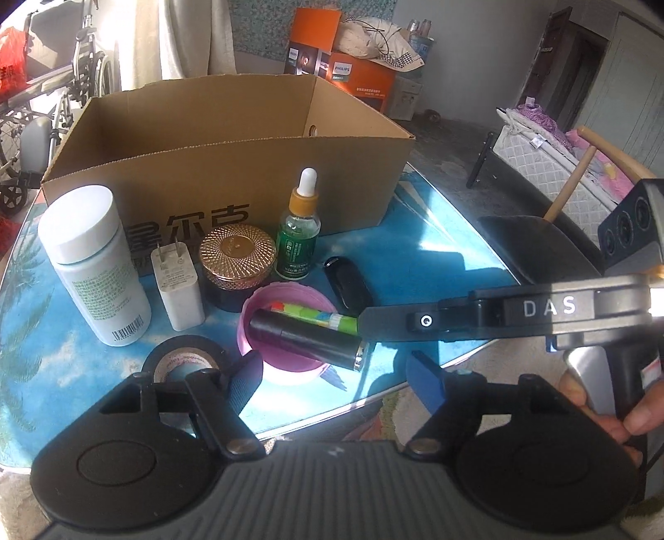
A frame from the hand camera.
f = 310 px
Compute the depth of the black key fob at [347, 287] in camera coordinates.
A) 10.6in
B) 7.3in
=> A
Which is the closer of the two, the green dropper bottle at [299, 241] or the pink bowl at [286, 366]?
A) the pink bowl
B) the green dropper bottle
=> A
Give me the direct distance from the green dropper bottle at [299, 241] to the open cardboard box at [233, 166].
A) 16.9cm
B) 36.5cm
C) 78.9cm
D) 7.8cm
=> D
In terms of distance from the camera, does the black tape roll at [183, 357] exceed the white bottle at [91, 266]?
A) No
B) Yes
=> B
